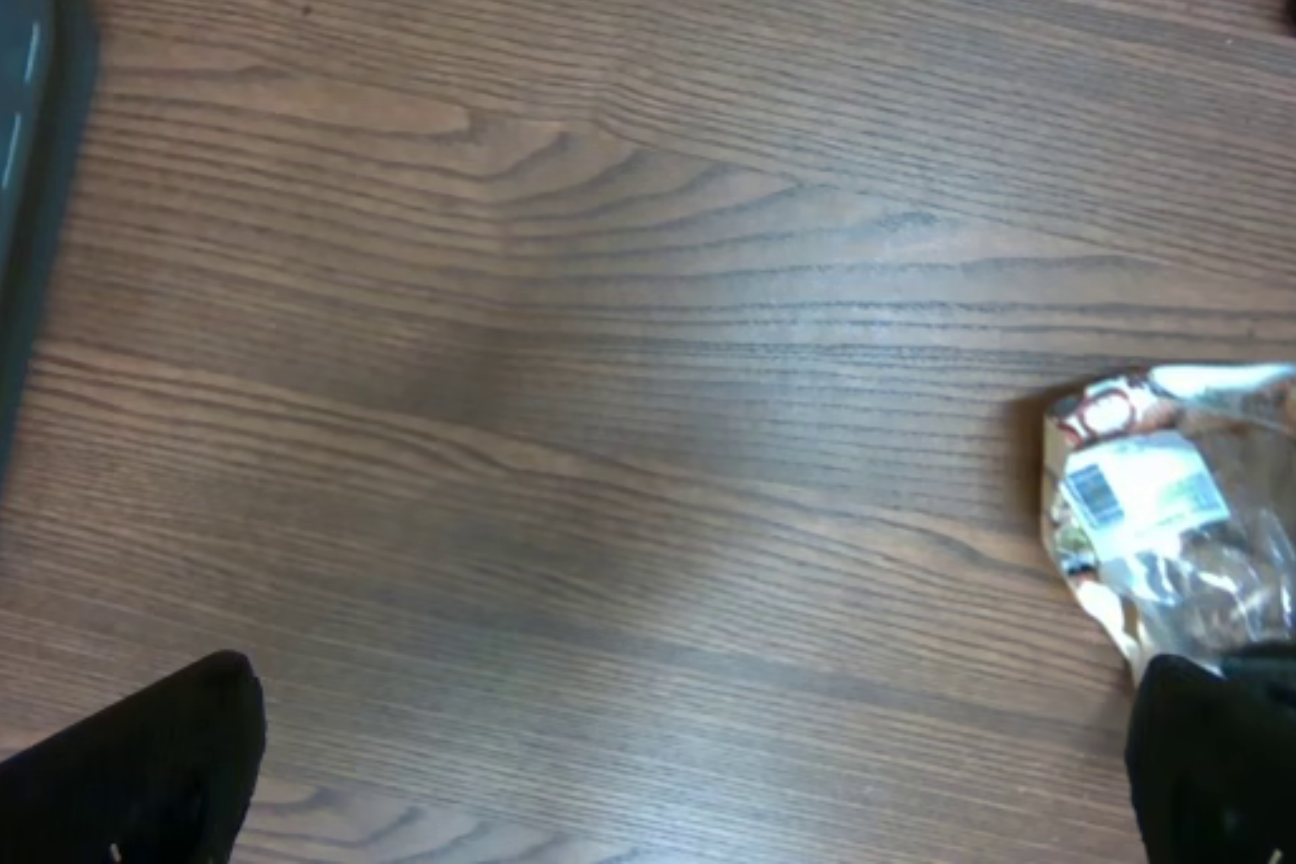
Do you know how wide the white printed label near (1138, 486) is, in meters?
0.053 meters.
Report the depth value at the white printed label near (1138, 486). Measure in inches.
11.9 inches.
